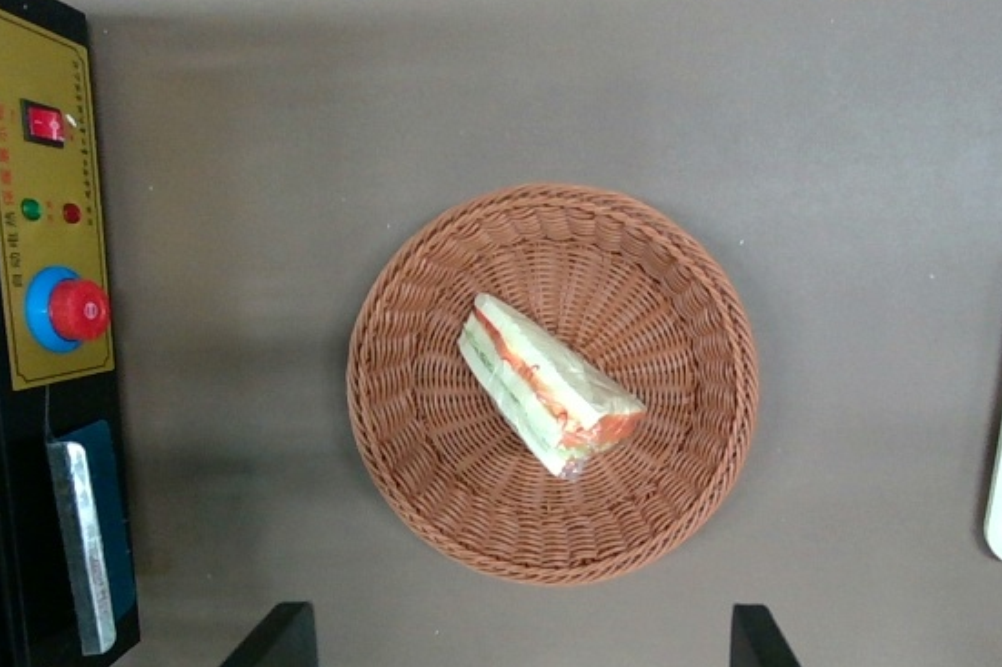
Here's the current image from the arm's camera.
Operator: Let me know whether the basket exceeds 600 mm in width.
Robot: No.
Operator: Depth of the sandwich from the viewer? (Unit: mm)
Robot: 454 mm.
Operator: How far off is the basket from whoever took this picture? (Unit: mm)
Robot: 542 mm.
